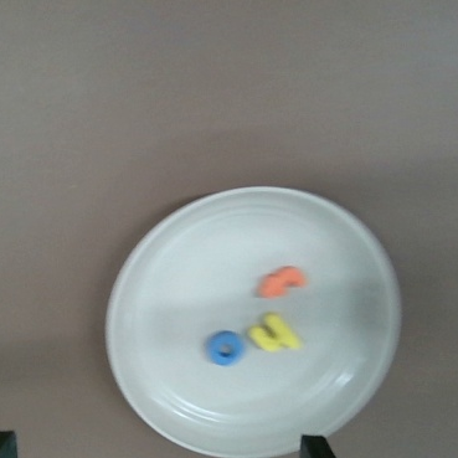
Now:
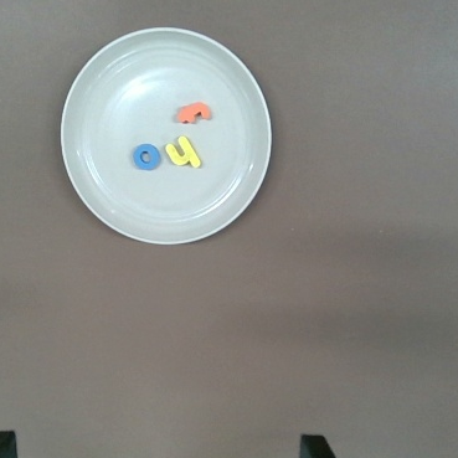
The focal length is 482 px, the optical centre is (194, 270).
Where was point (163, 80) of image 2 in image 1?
[237, 246]
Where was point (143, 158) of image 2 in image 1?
[220, 350]
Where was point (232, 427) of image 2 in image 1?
out of view
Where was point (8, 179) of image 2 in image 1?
[36, 402]
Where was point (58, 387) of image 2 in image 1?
out of view
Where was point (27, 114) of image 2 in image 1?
[53, 318]
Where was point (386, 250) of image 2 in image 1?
out of view
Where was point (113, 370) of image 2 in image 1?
out of view
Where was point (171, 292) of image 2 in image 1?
out of view
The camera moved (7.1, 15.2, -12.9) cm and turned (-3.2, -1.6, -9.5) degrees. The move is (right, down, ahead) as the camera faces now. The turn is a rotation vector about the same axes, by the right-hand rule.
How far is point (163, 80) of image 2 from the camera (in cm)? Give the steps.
Match in image 1: (237, 246)
Lens distortion: small
With the camera's turn undone = (237, 246) rotated by (3.2, 1.6, 9.5) degrees = (256, 228)
Disparity in y = 228 - 80 = 148 px
Pixels from centre = 228 - 270 = -42 px
Depth = (focal length × move down - pixels from centre × move ahead) / disparity = (482 × 15.2 - (-42) × (-12.9)) / 148 = (7326.4 - 541.8) / 148 = 6784.6 / 148 = 45.8 cm
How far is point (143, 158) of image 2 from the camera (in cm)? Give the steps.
Match in image 1: (220, 350)
Lens distortion: small
With the camera's turn undone = (220, 350) rotated by (3.2, 1.6, 9.5) degrees = (222, 327)
Disparity in y = 327 - 158 = 169 px
Pixels from centre = 327 - 270 = 57 px
Depth = (focal length × move down - pixels from centre × move ahead) / disparity = (482 × 15.2 - 57 × (-12.9)) / 169 = (7326.4 - (-735.3)) / 169 = 8061.7 / 169 = 47.7 cm
